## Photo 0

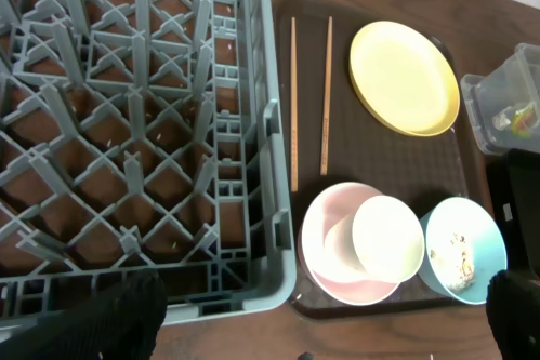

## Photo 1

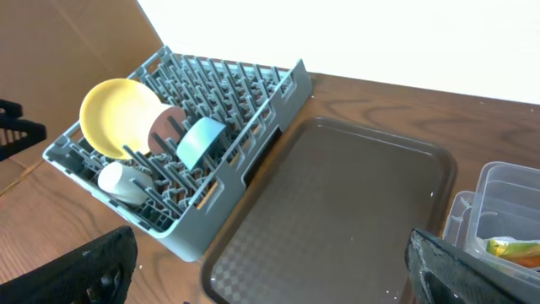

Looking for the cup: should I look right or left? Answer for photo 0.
right
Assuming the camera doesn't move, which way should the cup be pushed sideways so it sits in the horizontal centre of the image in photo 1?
right
